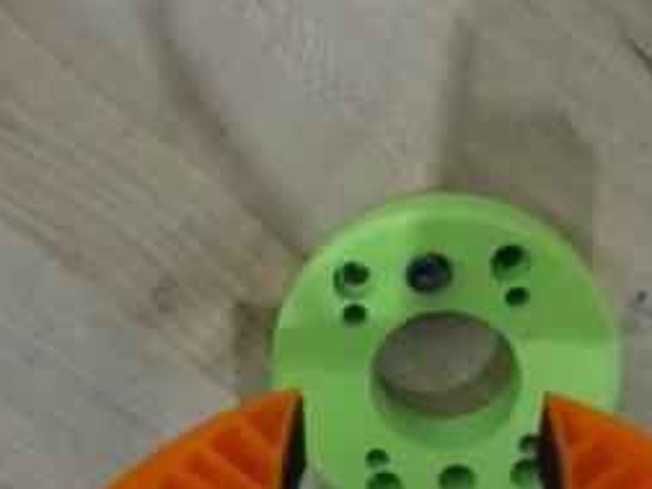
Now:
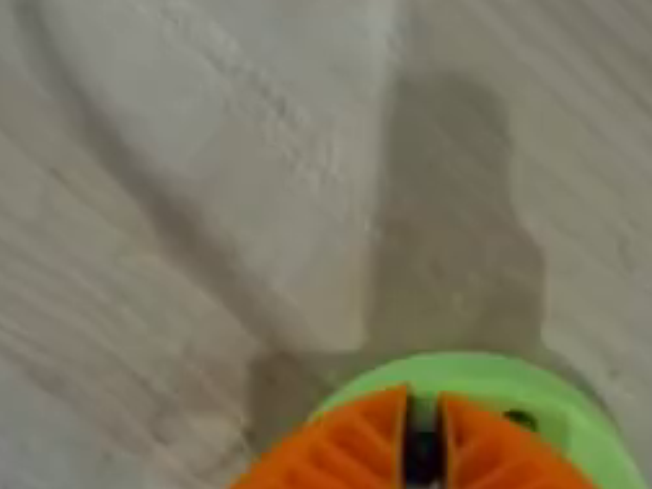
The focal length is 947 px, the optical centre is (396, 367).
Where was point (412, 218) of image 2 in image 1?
[377, 96]
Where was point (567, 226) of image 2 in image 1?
[514, 100]
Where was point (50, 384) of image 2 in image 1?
[66, 258]
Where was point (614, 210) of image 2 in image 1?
[554, 84]
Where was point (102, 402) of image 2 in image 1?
[111, 274]
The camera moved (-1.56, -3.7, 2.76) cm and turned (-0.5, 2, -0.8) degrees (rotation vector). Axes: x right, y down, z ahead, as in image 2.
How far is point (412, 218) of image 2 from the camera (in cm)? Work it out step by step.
Same point in image 1: (377, 96)
Lens distortion: small
Corrected for the turn = (377, 96) rotated by (0.5, -2, 0.8) degrees = (348, 86)
Shift in y = 86 - 218 = -132 px
Pixels from centre = 86 - 367 = -281 px
Depth = (focal length * move down - pixels from centre * move ahead) / shift = (947 * (-3.7) - (-281) * 2.76) / (-132) = (-3503.9 - (-775.56)) / (-132) = -2728.34 / (-132) = 20.7 cm
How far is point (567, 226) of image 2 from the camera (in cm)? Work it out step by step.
Same point in image 1: (514, 100)
Lens distortion: small
Corrected for the turn = (514, 100) rotated by (0.5, -2, 0.8) degrees = (485, 94)
Shift in y = 94 - 226 = -132 px
Pixels from centre = 94 - 367 = -273 px
Depth = (focal length * move down - pixels from centre * move ahead) / shift = (947 * (-3.7) - (-273) * 2.76) / (-132) = (-3503.9 - (-753.48)) / (-132) = -2750.42 / (-132) = 20.8 cm
